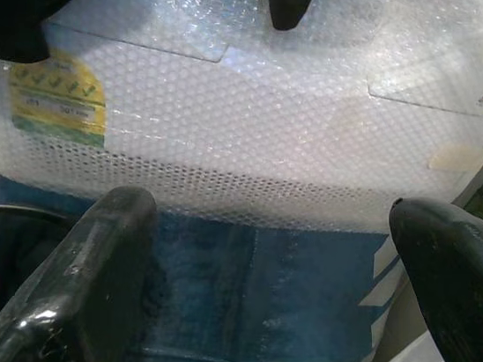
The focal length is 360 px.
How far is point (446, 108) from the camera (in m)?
0.370
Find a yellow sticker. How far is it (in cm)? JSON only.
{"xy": [57, 94], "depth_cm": 31.1}
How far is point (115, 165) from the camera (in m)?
0.351
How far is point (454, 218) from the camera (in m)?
0.076
